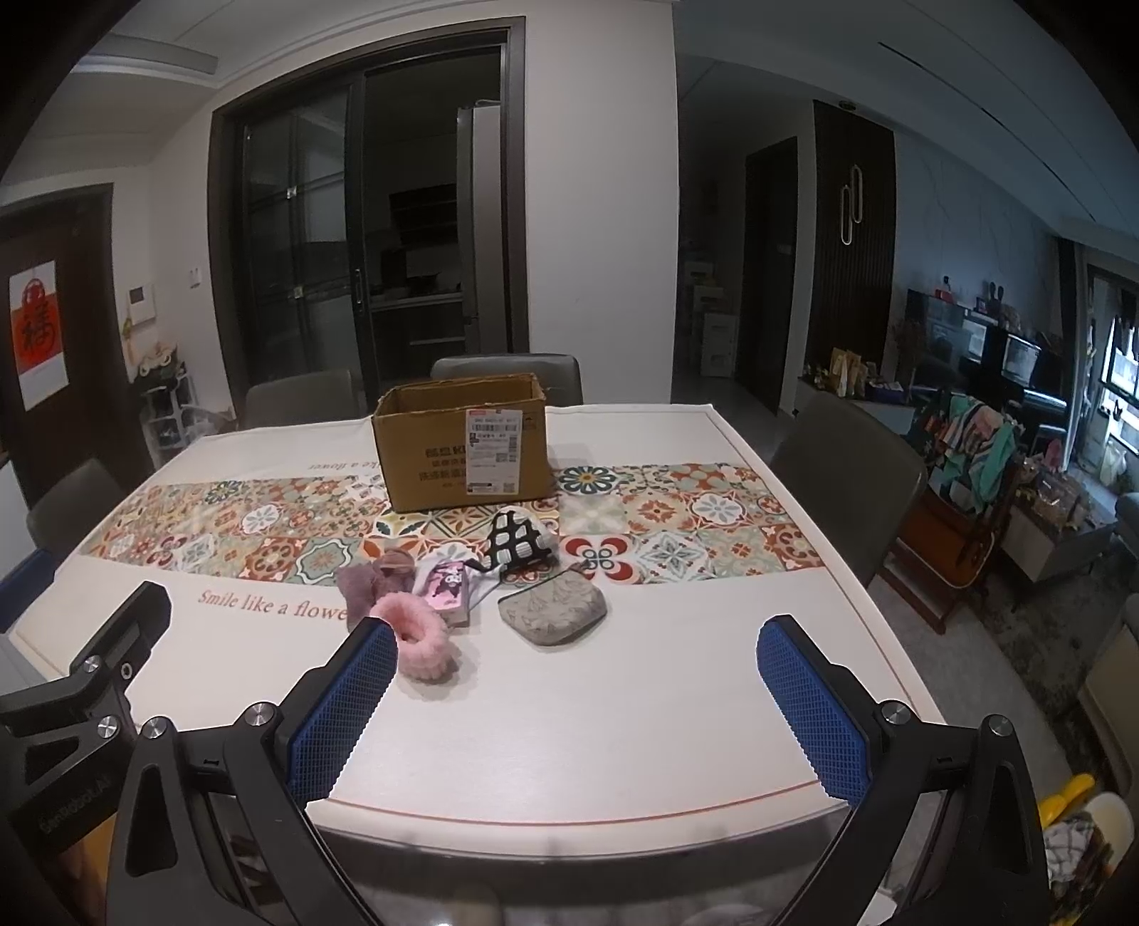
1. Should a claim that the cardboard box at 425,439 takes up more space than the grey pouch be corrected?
no
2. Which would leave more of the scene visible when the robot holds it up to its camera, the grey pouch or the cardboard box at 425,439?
the grey pouch
